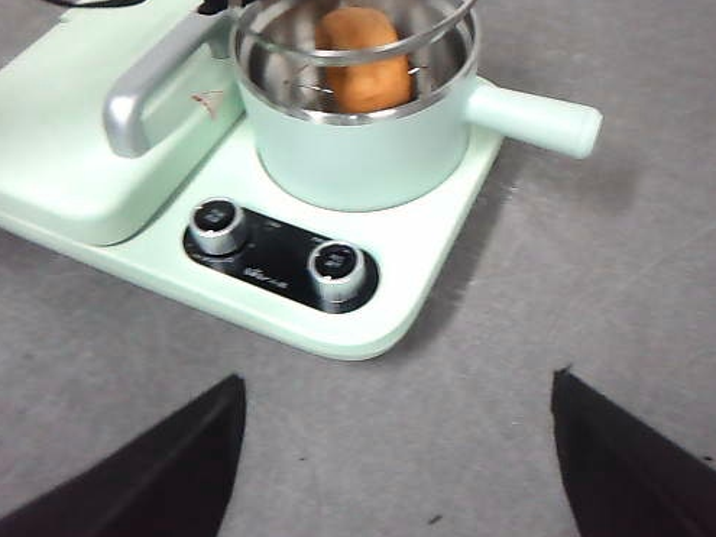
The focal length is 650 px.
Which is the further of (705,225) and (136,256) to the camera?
(705,225)

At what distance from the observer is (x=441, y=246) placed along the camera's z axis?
413 millimetres

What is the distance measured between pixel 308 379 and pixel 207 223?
118mm

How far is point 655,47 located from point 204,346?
18.99 inches

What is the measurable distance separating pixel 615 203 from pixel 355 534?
30.4 centimetres

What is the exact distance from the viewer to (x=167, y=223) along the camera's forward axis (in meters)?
0.433

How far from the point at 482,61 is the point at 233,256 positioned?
32.2cm

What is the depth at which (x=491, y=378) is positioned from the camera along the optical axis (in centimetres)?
41.6

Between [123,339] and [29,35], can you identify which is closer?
[123,339]

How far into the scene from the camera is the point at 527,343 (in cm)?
42.9

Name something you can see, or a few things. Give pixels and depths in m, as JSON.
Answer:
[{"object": "grey counter", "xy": [676, 268], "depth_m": 0.453}]

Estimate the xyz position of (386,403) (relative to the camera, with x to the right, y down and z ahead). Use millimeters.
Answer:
(18, 84, 412)

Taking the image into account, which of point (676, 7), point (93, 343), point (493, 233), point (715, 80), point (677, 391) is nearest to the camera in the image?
point (677, 391)

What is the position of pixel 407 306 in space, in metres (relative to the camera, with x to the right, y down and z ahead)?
(0.029, 0.022, 0.388)

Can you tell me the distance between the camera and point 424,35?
377 mm

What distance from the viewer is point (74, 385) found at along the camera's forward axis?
1.428ft

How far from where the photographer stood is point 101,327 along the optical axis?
45.8 cm

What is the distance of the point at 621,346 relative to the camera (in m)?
0.422
